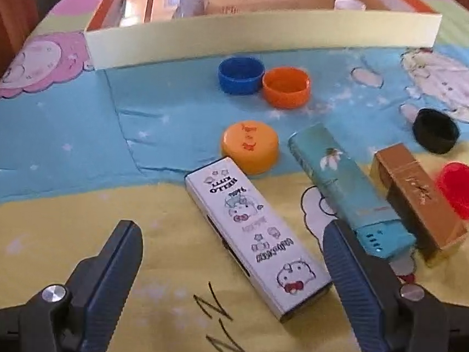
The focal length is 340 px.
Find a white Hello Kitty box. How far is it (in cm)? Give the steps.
Pixel: (256, 237)
Edges: (230, 251), (280, 216)
Span in pixels = √((280 − 230)² + (251 − 216)²) = 61 px
Actual span ≈ 2.5 cm
Depth = focal length × actual span / span in pixels = 340 × 2.5 / 61 = 13.9 cm
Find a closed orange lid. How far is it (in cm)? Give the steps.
Pixel: (250, 147)
Edges: (229, 126), (274, 164)
Span in pixels = √((274 − 229)² + (164 − 126)²) = 59 px
Actual span ≈ 3.0 cm
Depth = focal length × actual span / span in pixels = 340 × 3.0 / 59 = 17.3 cm
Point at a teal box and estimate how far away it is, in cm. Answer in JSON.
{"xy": [343, 188], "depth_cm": 14.5}
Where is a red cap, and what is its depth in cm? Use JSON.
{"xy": [463, 188], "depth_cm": 14.2}
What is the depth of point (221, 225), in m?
0.133
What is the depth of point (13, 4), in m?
0.280
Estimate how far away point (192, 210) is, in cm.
14.8
